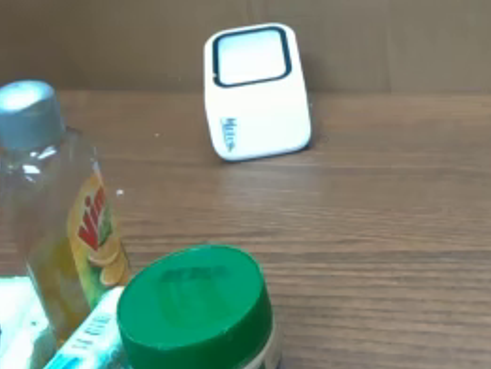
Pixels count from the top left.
Q1. If the robot turned its wrist camera as little as possible so that the yellow bottle at x=57, y=211 just slipped out of view, would it turn right or left?
A1. right

Q2. If the photo were rotated 90 degrees clockwise, would the yellow bottle at x=57, y=211 appear below or above the jar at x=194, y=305?
A2. above

